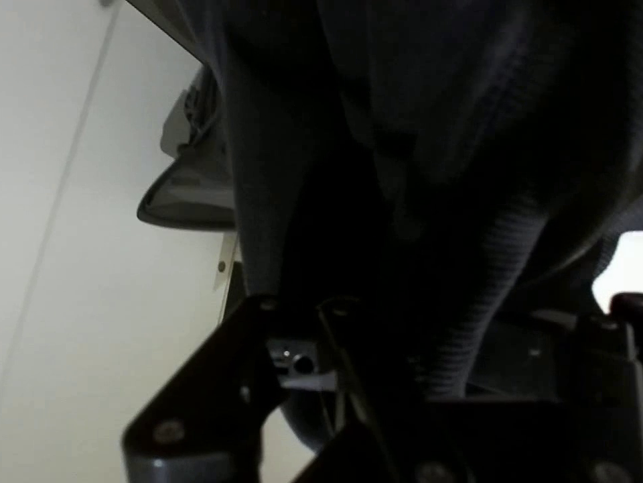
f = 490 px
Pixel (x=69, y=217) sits 1.5m from the camera.
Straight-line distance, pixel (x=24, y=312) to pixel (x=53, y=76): 0.8m.
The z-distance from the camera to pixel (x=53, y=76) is 1.6m.
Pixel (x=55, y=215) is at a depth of 1.5m.
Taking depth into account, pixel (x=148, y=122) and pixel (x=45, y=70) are 0.4m apart.
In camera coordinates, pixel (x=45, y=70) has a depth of 1.5m.
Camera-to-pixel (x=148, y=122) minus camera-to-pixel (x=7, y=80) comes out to 0.5m.
